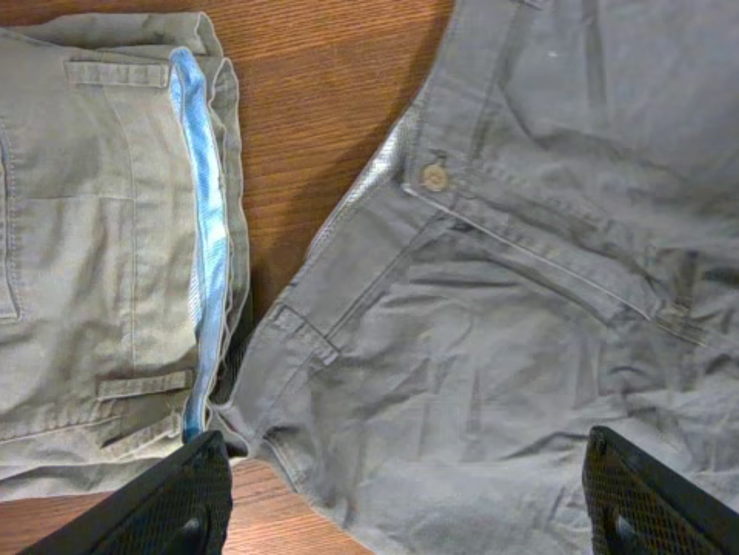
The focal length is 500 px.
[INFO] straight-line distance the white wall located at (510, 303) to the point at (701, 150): Can't see any white wall
